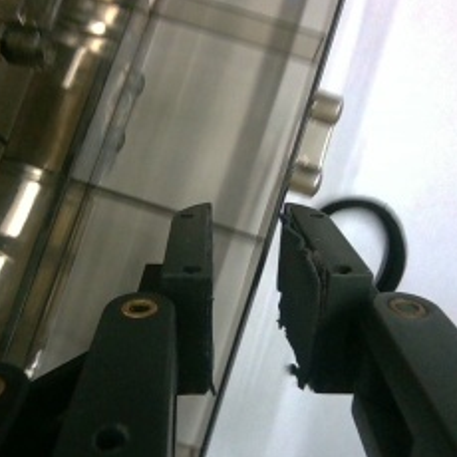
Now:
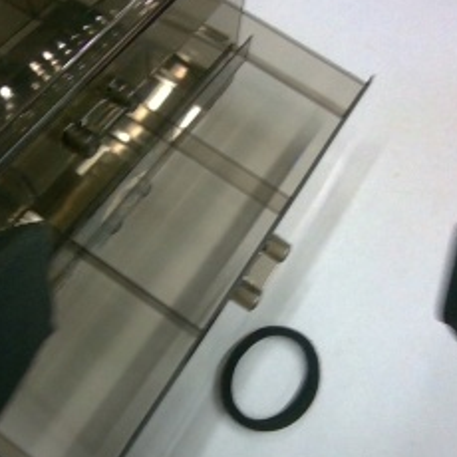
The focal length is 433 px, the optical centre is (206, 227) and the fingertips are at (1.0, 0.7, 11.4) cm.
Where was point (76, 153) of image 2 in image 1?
[31, 67]
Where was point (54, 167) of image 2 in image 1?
[15, 94]
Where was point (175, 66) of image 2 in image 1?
out of view
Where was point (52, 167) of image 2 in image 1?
[13, 96]
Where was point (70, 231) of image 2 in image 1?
[67, 167]
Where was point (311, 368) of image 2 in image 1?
[392, 239]
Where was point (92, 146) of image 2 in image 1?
[45, 49]
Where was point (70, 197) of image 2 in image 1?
[60, 125]
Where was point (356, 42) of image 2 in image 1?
out of view
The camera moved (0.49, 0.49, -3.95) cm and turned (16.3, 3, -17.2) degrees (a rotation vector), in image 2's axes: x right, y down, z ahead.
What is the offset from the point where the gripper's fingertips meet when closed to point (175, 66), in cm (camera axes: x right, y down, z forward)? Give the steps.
In image 1: out of view, so can't triangulate
Estimated depth ≈ 20.3 cm
Right of the camera = (x - centre x) · depth / focal length = (175 - 206) · 20.3 / 433 = -1.5 cm
Down from the camera = (y - centre y) · depth / focal length = (66 - 227) · 20.3 / 433 = -7.5 cm
From the fingertips = (right, down, depth) - fingertips = (-1.5, -7.5, 20.3) - (1.0, 0.7, 11.4) = (-2.5, -8.2, 8.9) cm
Between the fingers? no
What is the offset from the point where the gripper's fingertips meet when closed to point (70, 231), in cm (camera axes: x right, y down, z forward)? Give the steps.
In image 1: (67, 167)
Lens distortion: small
Without the rotation = (67, 167) rotated by (-16.3, -3, 17.2) degrees = (49, 247)
Parallax in x = 49 - 70 = -21 px
Pixels from centre = 49 - 206 = -157 px
Depth = (focal length · move right - pixels from centre · move ahead) / parallax = (433 · 0.49 - (-157) · (-3.95)) / (-21) = (212.17 - 620.15) / (-21) = -407.98 / (-21) = 19.4 cm
Right of the camera = (x - centre x) · depth / focal length = (70 - 206) · 19.4 / 433 = -6.1 cm
Down from the camera = (y - centre y) · depth / focal length = (231 - 227) · 19.4 / 433 = 0.2 cm
From the fingertips = (right, down, depth) - fingertips = (-6.1, 0.2, 19.4) - (1.0, 0.7, 11.4) = (-7.1, -0.5, 8.0) cm
Between the fingers? no
